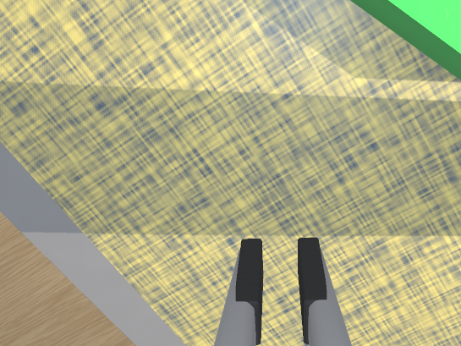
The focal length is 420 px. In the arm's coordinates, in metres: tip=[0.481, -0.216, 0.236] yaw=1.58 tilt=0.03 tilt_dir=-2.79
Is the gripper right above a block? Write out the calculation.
Block: at (459, 16)
Spot straight below the gripper: (279, 114)
Gap right in the image ~ 0.063 m
Gap up in the image ~ 0.056 m
Image right, in the arm's axes = (cos(yaw), sin(yaw)) = (cos(1.58), sin(1.58)) = (-0.009, 1.000)
Image up, in the arm's axes = (-sin(yaw), cos(yaw)) = (-1.000, -0.009)
Move = gap right * image right + gap up * image up = 0.063 * (-0.009, 1.000) + 0.056 * (-1.000, -0.009) = (-0.057, 0.062) m
Goal = tip + move = (0.481, -0.216) + (-0.057, 0.062) = (0.424, -0.154) m
Length of the move = sqrt((-0.057)**2 + 0.062**2) = 0.084 m
Lined up (within 0.02 m)? 0.084 >= 0.02, so no
